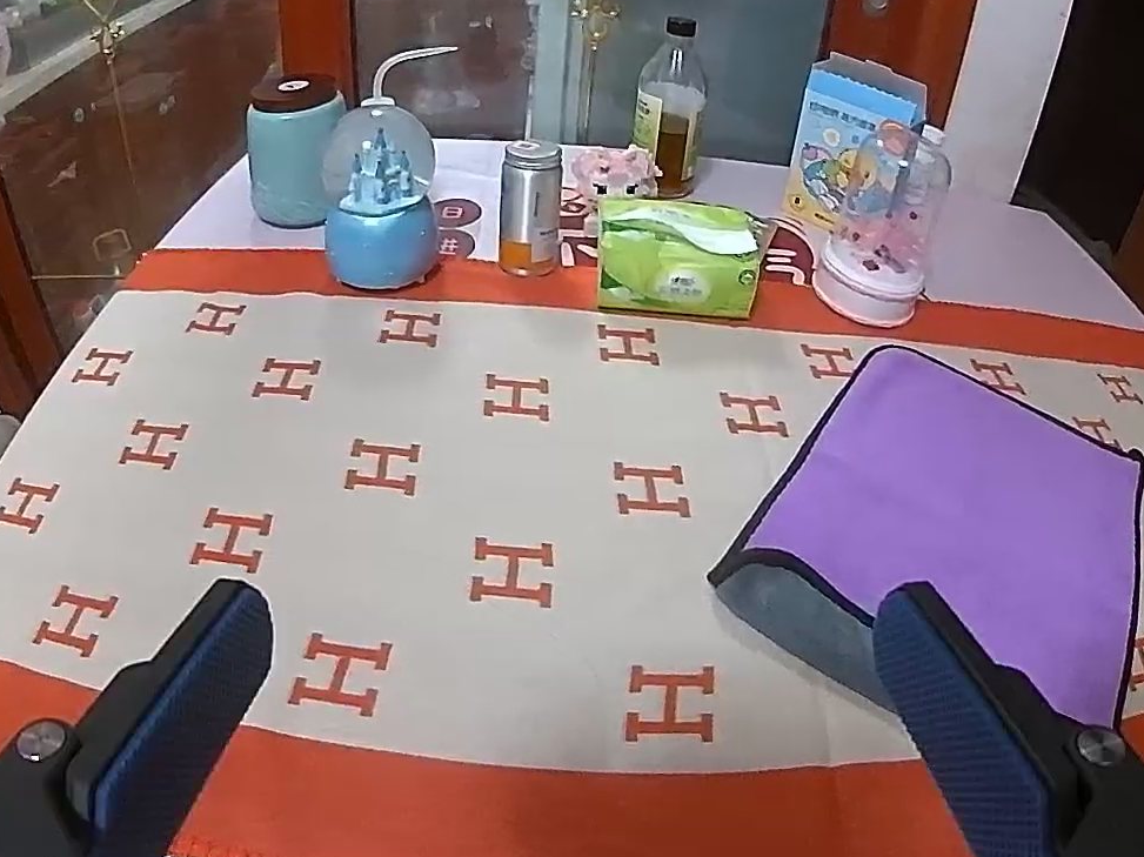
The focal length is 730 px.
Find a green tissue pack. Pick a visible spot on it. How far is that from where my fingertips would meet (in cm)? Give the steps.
Where the fingertips would meet: pixel (562, 571), depth ≈ 13.1 cm
Green tissue pack: pixel (678, 261), depth ≈ 57.8 cm
Forward = object depth - fingertip depth = 57.8 - 13.1 = 44.7 cm
Right of the fingertips ≈ 9.3 cm
Down from the fingertips ≈ -13.3 cm
Straight-line distance = √(forward² + right² + down²) = √(44.7² + 9.3² + (-13.3)²) = 47.6 cm
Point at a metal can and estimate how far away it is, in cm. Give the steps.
Position in the image: (533, 221)
Edge pixels: (528, 276), (532, 141)
Size in the image = √((532 - 528)² + (276 - 141)²) = 135 px
Real size ≈ 12.0 cm
Depth = focal length × real size / size in the image = 730 × 12.0 / 135 = 64.9 cm
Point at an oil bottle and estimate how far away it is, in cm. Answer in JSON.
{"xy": [671, 115], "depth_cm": 72.2}
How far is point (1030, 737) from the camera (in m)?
0.07
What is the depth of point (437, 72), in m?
0.88
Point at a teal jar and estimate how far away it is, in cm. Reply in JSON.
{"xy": [296, 151], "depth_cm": 63.4}
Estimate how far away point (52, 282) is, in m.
1.10
